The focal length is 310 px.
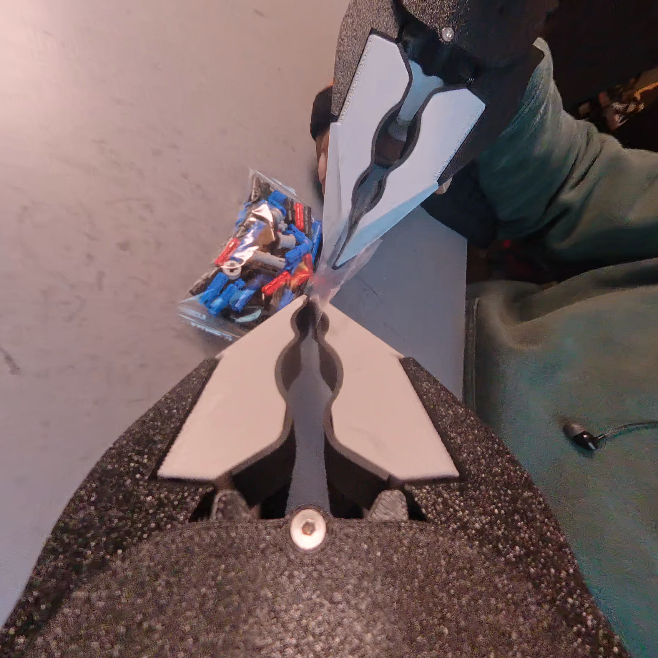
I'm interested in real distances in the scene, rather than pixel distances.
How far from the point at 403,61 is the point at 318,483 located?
0.206m

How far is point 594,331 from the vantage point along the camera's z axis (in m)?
0.257

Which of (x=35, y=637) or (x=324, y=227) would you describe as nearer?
(x=35, y=637)

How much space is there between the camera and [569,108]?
35.09 inches

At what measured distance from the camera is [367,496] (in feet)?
0.232

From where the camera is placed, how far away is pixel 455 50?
0.482ft

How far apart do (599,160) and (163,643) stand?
45.8cm

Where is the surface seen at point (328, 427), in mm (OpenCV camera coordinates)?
(0, 24, 76)

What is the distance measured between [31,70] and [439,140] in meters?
0.172

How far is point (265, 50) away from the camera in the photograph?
0.208 meters

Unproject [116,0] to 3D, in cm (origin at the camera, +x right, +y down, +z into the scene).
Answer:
(-10.2, -15.7, 14.7)

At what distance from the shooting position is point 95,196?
0.121 metres

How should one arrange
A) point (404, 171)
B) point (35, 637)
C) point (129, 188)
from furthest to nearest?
point (404, 171), point (129, 188), point (35, 637)

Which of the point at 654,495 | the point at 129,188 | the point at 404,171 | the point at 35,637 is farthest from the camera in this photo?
the point at 654,495

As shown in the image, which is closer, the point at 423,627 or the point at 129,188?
the point at 423,627

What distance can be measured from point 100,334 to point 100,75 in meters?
0.116

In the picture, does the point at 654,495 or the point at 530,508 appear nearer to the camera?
the point at 530,508

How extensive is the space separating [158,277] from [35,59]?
0.310ft

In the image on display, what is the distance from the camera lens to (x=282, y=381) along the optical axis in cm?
8.8

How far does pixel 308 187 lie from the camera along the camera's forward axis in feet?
0.669

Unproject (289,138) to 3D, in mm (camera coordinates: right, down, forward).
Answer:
(-27, -124, 203)

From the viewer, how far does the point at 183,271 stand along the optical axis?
0.137m

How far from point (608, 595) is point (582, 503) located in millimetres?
47
